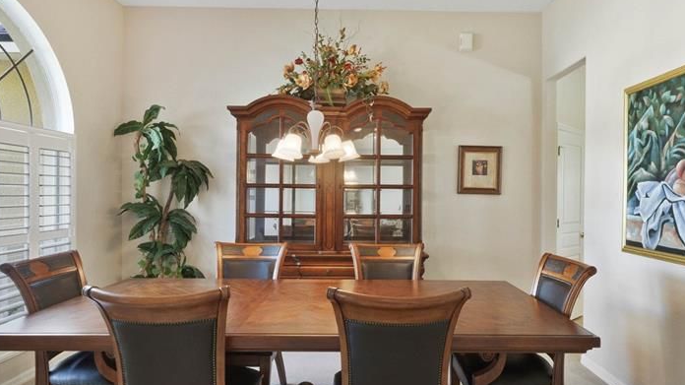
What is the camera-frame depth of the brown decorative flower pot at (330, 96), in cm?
341.8
